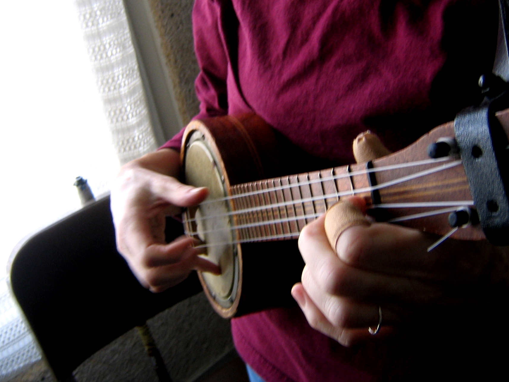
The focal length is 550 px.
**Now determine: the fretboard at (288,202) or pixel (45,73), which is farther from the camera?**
Pixel (45,73).

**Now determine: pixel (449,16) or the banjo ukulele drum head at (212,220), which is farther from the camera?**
The banjo ukulele drum head at (212,220).

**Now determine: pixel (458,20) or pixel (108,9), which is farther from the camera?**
Pixel (108,9).

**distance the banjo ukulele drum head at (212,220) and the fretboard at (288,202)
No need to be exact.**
15 centimeters.

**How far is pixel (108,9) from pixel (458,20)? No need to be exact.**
47 centimeters.

